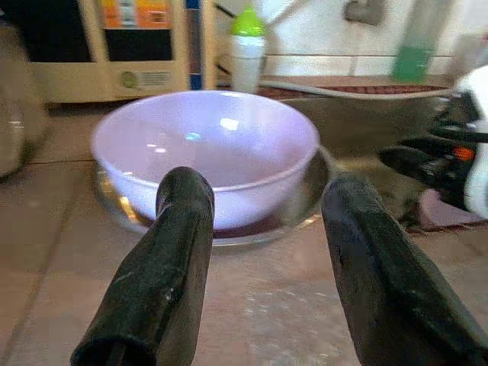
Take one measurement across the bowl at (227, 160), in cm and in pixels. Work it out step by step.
Physical size ≈ 13.1 cm
Endpoints: (92, 138), (303, 173)
Size in pixels = √((303 - 92)² + (173 - 138)²) = 214 px
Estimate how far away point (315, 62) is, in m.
0.56
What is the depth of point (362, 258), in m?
0.07
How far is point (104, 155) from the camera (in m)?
0.18
